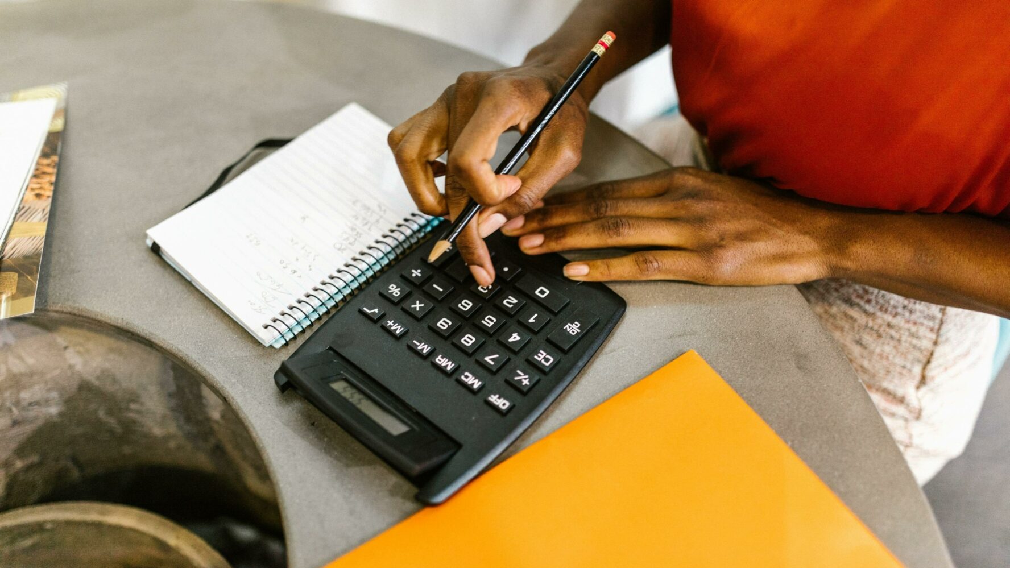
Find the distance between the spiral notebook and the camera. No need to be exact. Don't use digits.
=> Forty-nine centimetres
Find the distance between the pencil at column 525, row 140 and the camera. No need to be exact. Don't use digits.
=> Forty-six centimetres
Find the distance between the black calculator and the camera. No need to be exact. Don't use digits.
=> Forty-one centimetres
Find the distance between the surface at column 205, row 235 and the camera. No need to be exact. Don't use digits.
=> Forty-eight centimetres
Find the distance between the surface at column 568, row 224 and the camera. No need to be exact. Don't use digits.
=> Forty-nine centimetres
